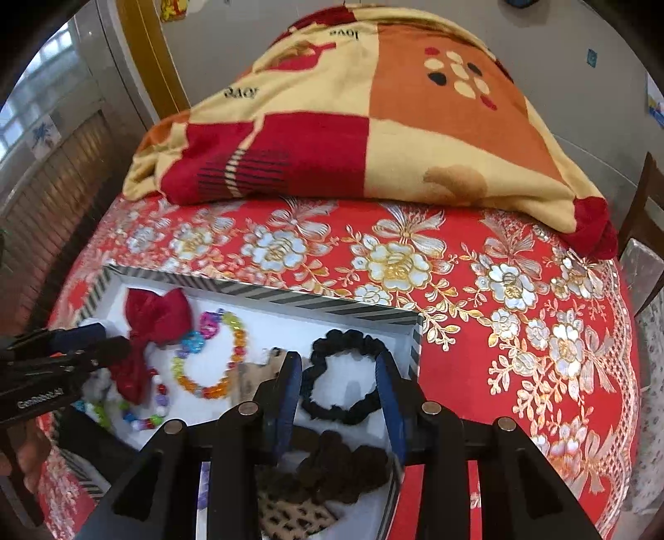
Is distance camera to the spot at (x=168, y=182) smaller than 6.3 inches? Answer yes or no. no
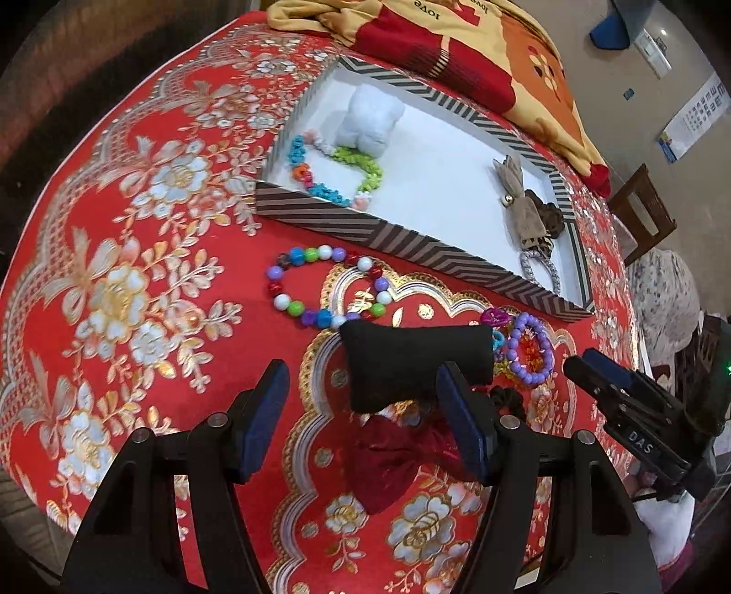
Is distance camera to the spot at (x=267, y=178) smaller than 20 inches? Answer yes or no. yes
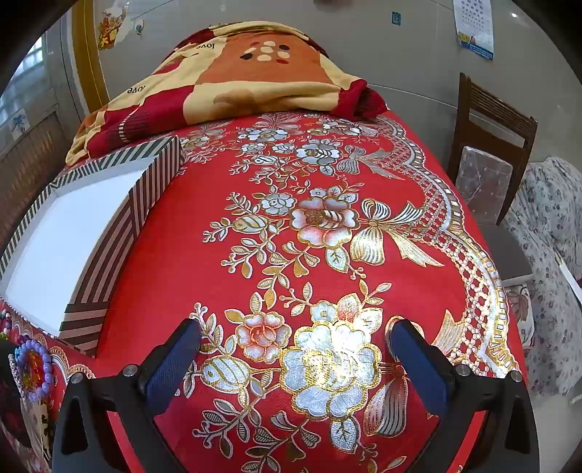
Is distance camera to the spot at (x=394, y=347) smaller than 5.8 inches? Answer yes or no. yes
